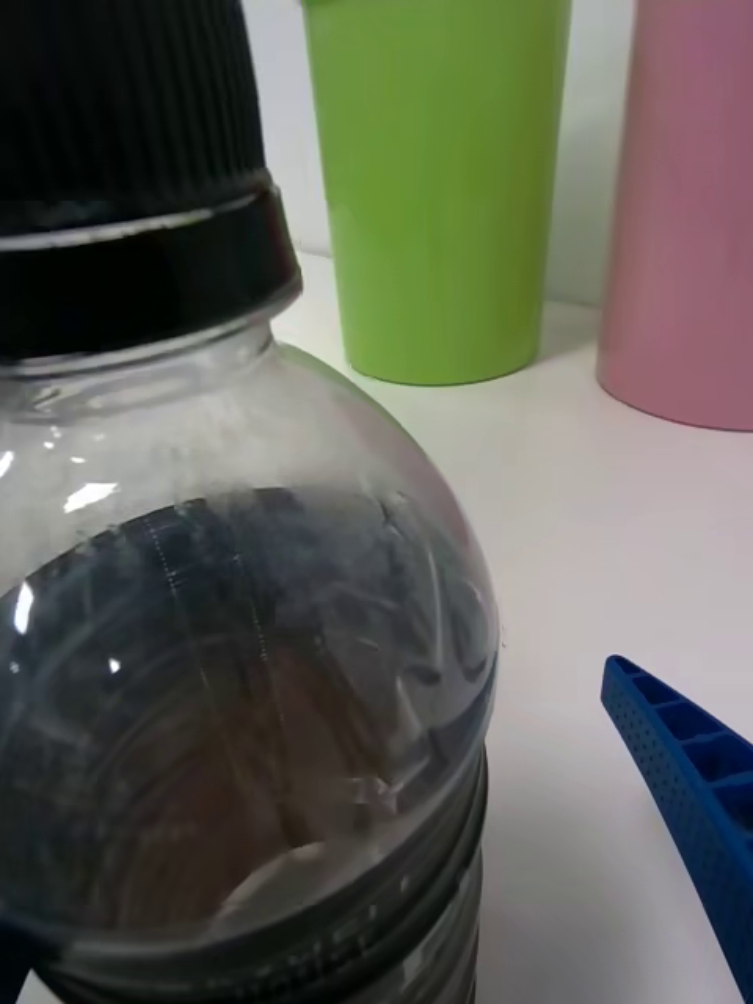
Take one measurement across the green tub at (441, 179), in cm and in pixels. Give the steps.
Real size ≈ 14.5 cm
Edge pixels: (325, 192), (552, 192)
Size in pixels = 552 - 325 = 227 px
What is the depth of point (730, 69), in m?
0.265
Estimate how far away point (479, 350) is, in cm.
40.8
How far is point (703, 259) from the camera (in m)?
0.308
